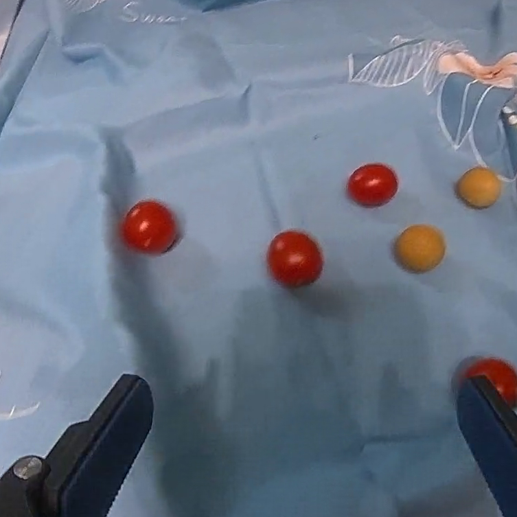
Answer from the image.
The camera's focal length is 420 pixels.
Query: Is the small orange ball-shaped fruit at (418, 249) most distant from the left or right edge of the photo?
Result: left
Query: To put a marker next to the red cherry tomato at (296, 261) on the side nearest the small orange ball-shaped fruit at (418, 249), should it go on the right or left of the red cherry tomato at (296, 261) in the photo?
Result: right
